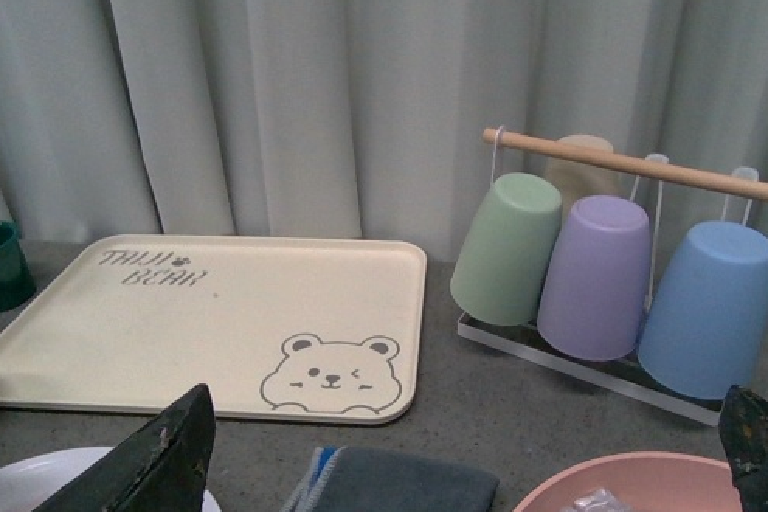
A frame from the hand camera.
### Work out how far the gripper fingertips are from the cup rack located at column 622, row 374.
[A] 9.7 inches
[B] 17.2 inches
B

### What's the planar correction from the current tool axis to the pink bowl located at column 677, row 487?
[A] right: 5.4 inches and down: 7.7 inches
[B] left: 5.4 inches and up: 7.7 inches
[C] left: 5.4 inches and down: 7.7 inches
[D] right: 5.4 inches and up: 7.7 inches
A

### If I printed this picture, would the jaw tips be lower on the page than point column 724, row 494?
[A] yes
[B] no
B

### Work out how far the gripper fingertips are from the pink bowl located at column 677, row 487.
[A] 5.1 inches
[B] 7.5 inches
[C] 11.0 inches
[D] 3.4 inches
C

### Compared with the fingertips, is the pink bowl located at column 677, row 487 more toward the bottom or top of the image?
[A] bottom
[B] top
A

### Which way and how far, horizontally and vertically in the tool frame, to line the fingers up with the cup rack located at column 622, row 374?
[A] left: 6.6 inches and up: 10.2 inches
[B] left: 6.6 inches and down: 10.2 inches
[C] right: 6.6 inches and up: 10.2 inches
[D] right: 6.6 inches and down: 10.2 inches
D

